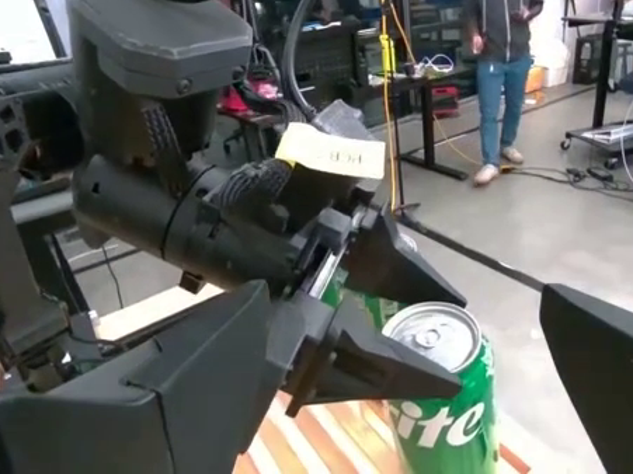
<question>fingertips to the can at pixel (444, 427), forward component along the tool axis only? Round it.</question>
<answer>roughly 9 cm</answer>
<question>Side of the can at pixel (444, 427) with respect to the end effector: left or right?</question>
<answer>right</answer>
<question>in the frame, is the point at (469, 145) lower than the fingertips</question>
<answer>no</answer>
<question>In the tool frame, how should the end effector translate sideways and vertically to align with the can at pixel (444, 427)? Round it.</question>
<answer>right 3 cm, then down 13 cm</answer>
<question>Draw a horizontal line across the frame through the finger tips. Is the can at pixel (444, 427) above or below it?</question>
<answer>below</answer>
